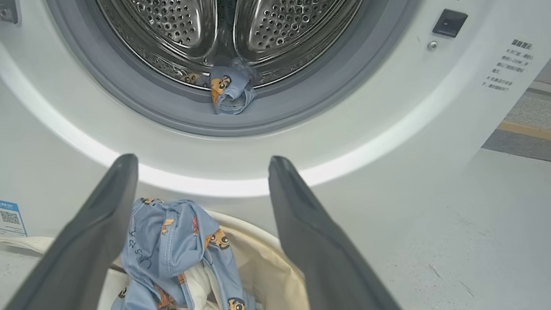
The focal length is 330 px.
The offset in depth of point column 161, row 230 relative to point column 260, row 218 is -10 cm.
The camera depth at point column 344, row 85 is 34 cm.
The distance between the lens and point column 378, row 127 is 38 cm.
